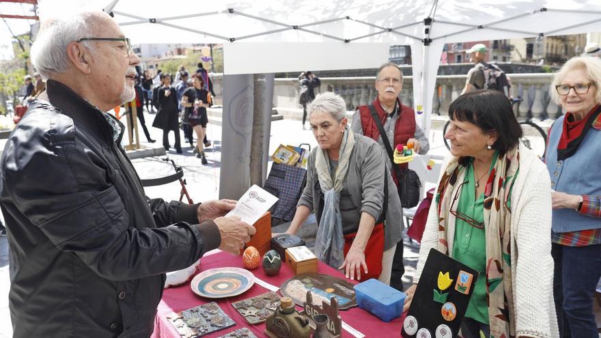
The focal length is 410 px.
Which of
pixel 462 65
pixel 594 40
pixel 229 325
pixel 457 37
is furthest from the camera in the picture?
pixel 594 40

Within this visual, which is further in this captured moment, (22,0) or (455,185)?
(22,0)

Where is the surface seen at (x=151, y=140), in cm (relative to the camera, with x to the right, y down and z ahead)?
(-419, -80, 1162)

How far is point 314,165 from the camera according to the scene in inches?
109

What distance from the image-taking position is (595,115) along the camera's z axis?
2223mm

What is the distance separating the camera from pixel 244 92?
4.80 metres

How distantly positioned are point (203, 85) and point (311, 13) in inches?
207

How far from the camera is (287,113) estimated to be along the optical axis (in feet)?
50.3

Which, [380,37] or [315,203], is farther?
[380,37]

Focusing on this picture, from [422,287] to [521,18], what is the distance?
452 cm

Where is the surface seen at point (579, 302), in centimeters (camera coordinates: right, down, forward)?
(152, 73, 226)

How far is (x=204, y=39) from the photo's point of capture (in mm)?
4414

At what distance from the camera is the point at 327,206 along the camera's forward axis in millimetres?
2562

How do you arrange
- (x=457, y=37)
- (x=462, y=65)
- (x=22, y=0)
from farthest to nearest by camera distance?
1. (x=462, y=65)
2. (x=22, y=0)
3. (x=457, y=37)

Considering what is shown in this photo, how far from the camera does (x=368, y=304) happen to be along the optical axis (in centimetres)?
181

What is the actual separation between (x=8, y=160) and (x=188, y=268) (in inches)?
46.3

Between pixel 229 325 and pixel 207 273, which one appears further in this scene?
pixel 207 273

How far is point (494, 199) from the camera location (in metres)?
1.73

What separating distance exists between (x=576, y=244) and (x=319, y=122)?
1575 mm

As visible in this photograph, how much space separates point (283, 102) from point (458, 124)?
1469 cm

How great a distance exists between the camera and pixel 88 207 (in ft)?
3.72

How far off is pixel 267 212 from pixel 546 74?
10922 mm

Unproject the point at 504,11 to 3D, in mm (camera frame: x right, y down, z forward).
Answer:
(2446, -1893, 4973)
